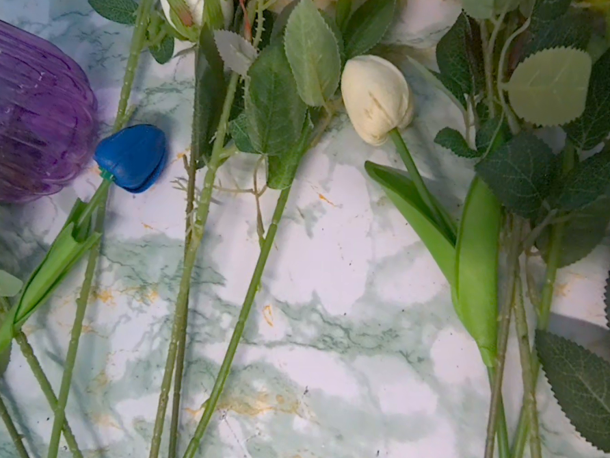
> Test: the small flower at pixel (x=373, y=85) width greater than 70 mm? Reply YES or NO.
NO
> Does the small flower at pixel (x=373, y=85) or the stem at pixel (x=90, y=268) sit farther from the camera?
the stem
